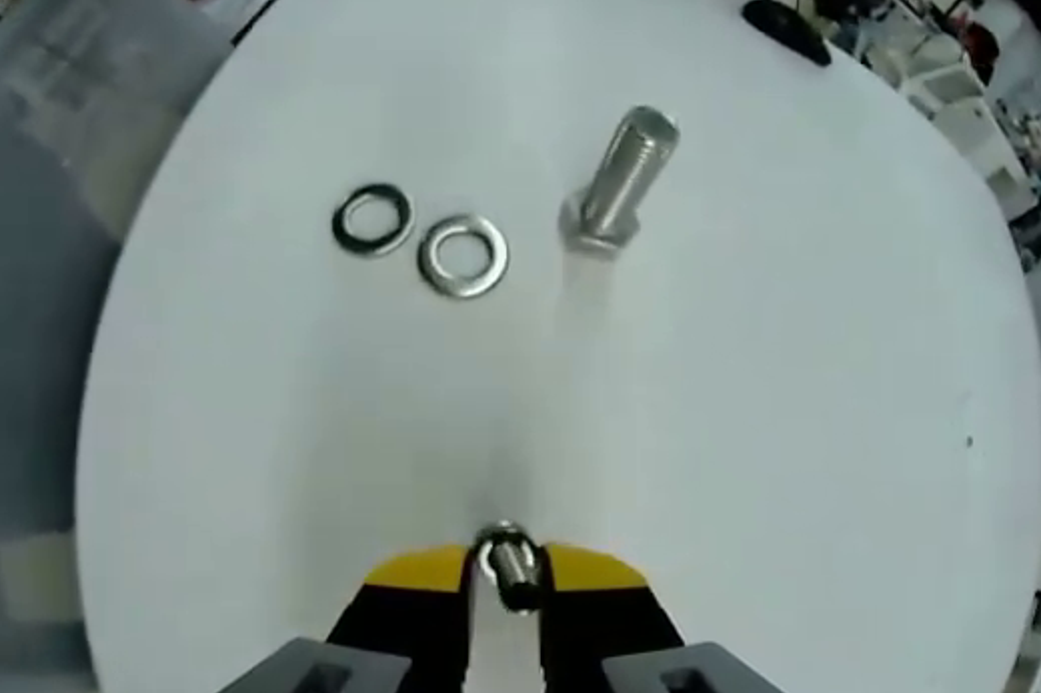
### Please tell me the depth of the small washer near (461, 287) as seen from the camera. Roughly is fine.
about 16 centimetres

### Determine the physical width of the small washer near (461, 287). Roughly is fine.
about 3 centimetres

